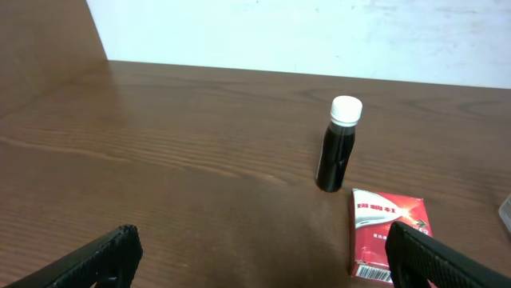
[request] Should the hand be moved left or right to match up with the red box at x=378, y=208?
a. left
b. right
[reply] b. right
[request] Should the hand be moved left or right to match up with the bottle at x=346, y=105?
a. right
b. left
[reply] a. right
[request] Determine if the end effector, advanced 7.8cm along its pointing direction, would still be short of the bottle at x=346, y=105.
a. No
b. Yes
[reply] b. Yes
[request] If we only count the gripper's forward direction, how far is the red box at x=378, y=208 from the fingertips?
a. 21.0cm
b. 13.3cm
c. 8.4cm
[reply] b. 13.3cm
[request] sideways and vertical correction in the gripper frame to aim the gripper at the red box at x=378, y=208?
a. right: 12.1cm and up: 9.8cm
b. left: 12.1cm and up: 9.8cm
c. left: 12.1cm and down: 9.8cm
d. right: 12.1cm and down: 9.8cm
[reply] d. right: 12.1cm and down: 9.8cm
